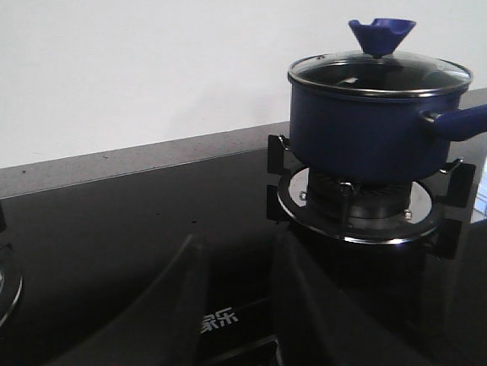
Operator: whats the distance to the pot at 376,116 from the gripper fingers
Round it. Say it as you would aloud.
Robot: Twenty-six centimetres
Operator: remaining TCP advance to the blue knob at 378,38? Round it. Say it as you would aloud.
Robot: Twenty-nine centimetres
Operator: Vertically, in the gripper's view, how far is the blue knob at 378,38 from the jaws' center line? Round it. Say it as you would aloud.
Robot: Three centimetres up
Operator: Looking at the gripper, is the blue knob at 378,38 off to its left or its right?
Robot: Right
